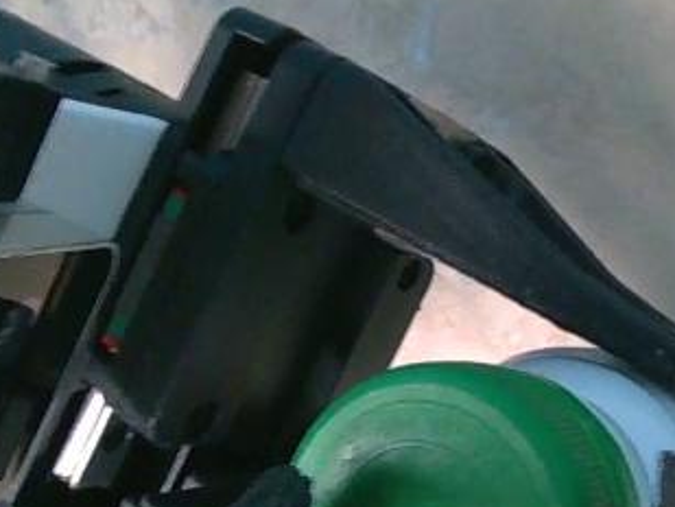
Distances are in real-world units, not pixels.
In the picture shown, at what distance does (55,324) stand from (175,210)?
0.026 m

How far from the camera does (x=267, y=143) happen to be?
14.2 centimetres

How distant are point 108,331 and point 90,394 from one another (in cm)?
1.3

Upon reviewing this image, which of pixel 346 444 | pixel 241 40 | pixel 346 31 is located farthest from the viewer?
pixel 346 31

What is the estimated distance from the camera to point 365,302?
7.13 inches

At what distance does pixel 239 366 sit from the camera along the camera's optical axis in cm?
15.6

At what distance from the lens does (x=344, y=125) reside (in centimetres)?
13.8

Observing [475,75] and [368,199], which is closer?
[368,199]

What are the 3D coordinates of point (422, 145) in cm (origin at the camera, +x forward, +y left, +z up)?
(13.4, -1.3, 1.7)

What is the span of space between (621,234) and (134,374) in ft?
0.654

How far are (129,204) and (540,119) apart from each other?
8.20 inches

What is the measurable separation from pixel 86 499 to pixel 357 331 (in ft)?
0.193

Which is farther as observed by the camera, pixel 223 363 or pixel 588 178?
pixel 588 178

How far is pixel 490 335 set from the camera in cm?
31.5

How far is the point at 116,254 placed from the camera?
13.8 cm

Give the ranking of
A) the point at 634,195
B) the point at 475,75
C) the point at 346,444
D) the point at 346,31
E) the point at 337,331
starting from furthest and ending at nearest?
the point at 346,31 > the point at 475,75 > the point at 634,195 > the point at 337,331 > the point at 346,444

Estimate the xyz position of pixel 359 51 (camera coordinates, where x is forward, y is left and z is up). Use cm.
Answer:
(37.8, -1.0, 8.9)

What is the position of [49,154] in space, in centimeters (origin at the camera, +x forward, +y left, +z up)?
(12.0, 3.8, 1.3)

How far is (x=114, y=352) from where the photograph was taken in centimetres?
15.0

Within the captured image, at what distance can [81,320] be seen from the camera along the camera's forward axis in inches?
5.64

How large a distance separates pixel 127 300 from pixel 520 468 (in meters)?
0.082

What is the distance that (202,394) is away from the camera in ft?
0.494

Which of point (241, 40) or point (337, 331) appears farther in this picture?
point (337, 331)
